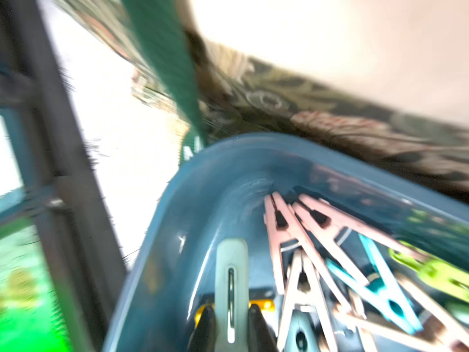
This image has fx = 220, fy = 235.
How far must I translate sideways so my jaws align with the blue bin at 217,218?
0.4 in to the left.
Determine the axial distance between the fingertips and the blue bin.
2.6 in along the approach axis.
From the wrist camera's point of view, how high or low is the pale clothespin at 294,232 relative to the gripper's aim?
0.4 in up in the wrist view.
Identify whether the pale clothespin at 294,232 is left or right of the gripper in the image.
Hmm, right.
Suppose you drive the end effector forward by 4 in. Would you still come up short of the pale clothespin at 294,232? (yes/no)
No.
